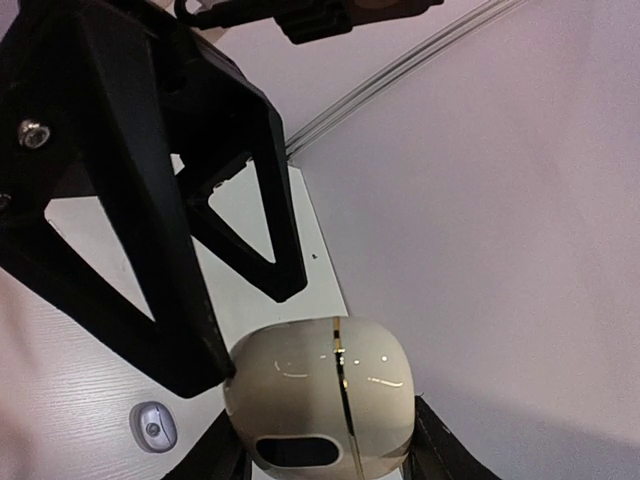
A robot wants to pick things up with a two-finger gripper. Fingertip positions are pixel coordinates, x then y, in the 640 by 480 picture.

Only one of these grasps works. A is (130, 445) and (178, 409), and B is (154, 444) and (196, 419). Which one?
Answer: A

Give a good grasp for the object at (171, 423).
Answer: [[132, 438], [176, 414]]

